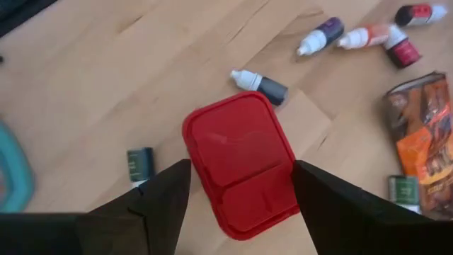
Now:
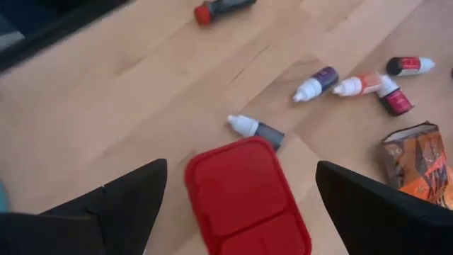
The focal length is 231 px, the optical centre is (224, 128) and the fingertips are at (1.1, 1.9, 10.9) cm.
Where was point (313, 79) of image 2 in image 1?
[318, 31]
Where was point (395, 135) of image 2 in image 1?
[400, 87]
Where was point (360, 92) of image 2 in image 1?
[366, 44]
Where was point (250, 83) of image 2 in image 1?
[252, 39]
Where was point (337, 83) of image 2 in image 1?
[342, 35]
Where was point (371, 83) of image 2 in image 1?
[378, 33]
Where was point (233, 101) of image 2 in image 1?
[236, 57]
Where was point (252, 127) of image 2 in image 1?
[255, 82]
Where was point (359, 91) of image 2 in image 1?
[365, 43]
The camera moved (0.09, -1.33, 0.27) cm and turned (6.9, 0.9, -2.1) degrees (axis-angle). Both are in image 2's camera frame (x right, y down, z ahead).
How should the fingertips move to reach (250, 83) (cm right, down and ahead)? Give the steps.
Match in image 1: (252, 39)
Lens distortion: small, but the point shifts too little to triangulate reliably
Depth: about 21.5 cm
Right of the camera = (x - centre x) * depth / focal length = (250 - 224) * 21.5 / 231 = 2.4 cm
Down from the camera = (y - centre y) * depth / focal length = (83 - 128) * 21.5 / 231 = -4.2 cm
Offset = (right, down, depth) - fingertips = (2.4, -4.2, 21.5) - (1.1, 1.9, 10.9) = (1.3, -6.1, 10.6) cm
If I closed now, would that point be between the fingertips? no
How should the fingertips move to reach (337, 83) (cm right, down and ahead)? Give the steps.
Match in image 1: (342, 35)
Lens distortion: small, but the point shifts too little to triangulate reliably
Depth: about 22.8 cm
Right of the camera = (x - centre x) * depth / focal length = (337 - 224) * 22.8 / 231 = 11.2 cm
Down from the camera = (y - centre y) * depth / focal length = (83 - 128) * 22.8 / 231 = -4.4 cm
Offset = (right, down, depth) - fingertips = (11.2, -4.4, 22.8) - (1.1, 1.9, 10.9) = (10.1, -6.3, 11.9) cm
If I closed now, would that point be between the fingertips? no
